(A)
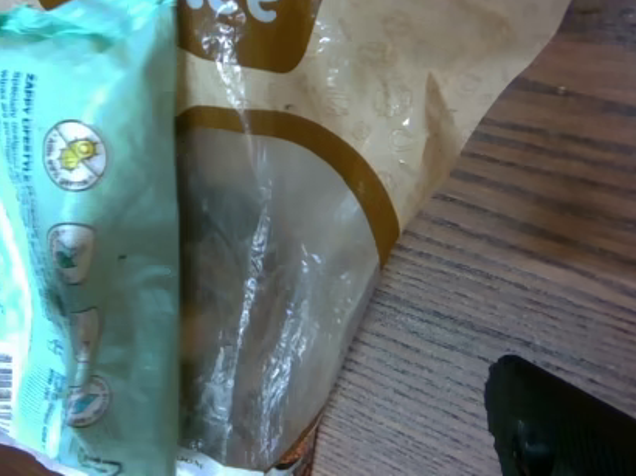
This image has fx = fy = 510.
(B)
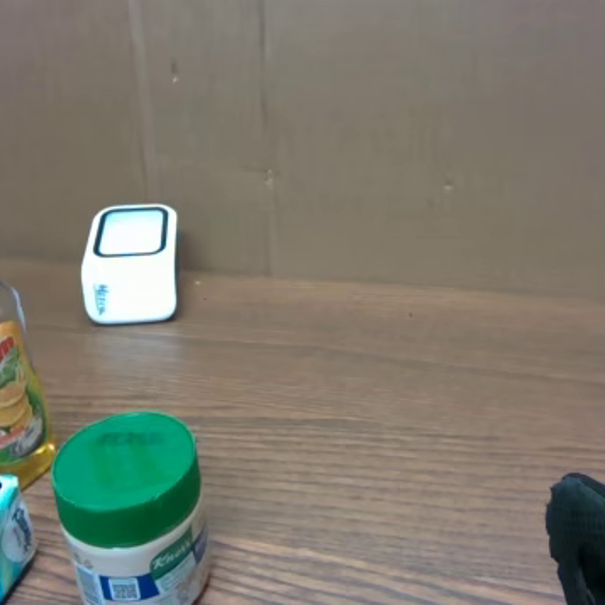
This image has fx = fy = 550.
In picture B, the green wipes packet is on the left.
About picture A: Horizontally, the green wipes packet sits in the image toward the left.
